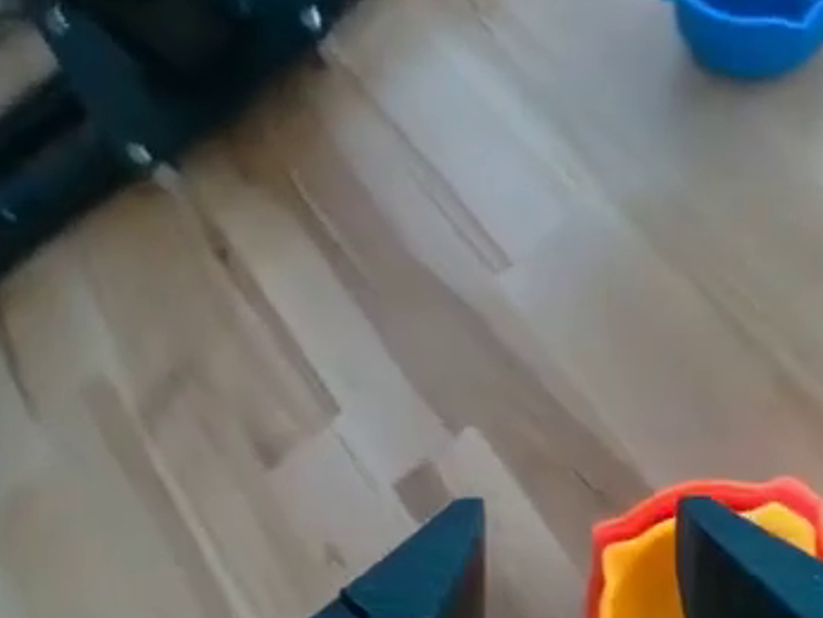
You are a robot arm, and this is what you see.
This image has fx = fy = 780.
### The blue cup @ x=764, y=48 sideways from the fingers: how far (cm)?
From here, 9.0 cm right.

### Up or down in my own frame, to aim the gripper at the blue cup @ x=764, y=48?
Move up.

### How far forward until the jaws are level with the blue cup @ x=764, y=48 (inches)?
Estimated 9.8 in.

